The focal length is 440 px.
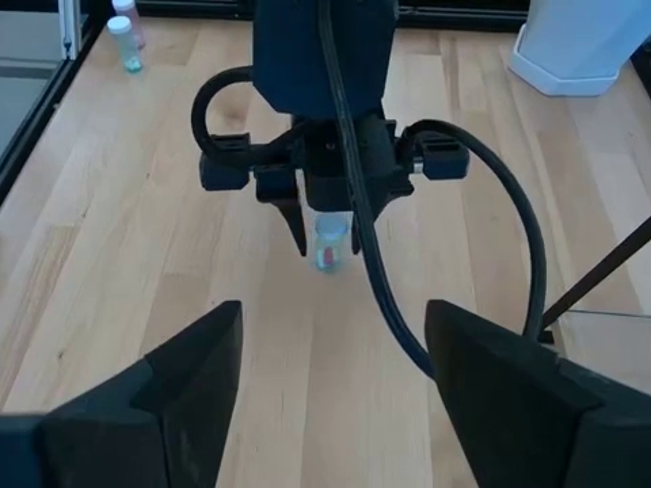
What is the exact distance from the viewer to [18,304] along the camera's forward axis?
372mm

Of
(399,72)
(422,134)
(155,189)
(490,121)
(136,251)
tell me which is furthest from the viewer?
(399,72)

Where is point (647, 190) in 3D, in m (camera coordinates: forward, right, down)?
(0.477, 0.330, -0.055)

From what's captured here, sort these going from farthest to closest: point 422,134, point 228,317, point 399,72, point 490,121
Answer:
point 399,72 → point 490,121 → point 422,134 → point 228,317

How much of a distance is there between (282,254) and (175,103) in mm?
252

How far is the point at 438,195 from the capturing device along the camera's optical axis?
460 mm

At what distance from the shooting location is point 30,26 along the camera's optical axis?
1.994 meters

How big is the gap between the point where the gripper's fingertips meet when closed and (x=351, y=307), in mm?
281

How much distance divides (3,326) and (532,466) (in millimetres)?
427

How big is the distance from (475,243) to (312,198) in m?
0.235

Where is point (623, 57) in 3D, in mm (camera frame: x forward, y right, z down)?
(514, 331, -208)

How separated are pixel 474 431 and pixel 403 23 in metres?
0.641

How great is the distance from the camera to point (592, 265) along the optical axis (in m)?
0.425

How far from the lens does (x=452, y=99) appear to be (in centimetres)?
54.4

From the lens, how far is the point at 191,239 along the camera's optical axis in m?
0.417

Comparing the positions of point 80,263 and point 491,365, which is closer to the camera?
point 491,365

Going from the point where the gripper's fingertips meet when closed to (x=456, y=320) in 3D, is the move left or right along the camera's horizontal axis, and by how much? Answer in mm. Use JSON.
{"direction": "right", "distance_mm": 25}

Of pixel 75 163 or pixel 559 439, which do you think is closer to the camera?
pixel 559 439

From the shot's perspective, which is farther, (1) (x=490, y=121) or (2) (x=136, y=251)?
(1) (x=490, y=121)

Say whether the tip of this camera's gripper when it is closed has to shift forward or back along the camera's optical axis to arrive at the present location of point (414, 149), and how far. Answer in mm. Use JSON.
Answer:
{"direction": "forward", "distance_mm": 185}

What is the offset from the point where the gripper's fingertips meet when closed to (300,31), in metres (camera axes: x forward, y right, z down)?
(0.071, -0.012, -0.105)

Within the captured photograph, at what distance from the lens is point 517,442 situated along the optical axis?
73 mm

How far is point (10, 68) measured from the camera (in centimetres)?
181.2

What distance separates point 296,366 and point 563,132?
40.5 centimetres

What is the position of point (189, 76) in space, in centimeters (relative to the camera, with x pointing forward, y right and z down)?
(54.9, -17.5, -21.4)

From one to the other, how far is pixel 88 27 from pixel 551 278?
0.657 m

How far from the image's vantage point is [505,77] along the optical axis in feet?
1.873
